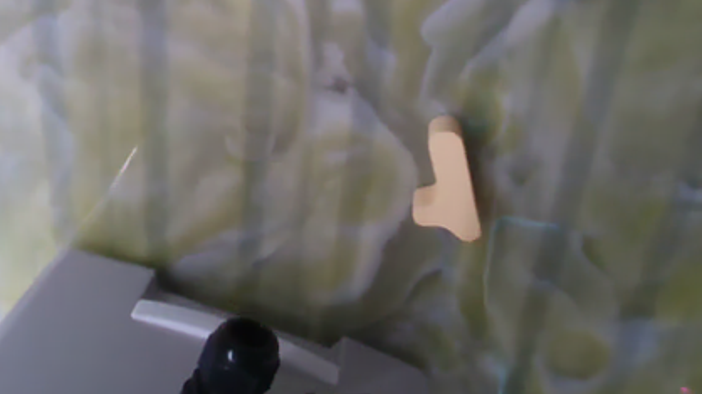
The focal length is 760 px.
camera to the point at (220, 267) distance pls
322mm
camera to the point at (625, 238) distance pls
297mm
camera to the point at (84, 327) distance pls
259mm
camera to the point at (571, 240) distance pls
299mm
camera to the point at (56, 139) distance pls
299mm
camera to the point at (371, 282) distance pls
318mm
